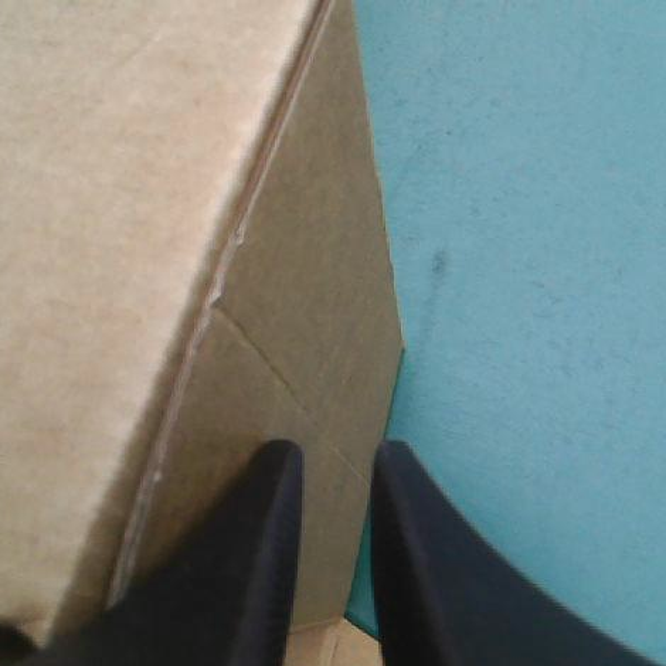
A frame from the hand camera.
Determine the lateral and vertical displacement of the end effector required to align it with the box at (135, 272) in the tool frame. I need it in mm. Roughly is fine. Format: JSON Positive means right and up.
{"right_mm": -25, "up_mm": 47}
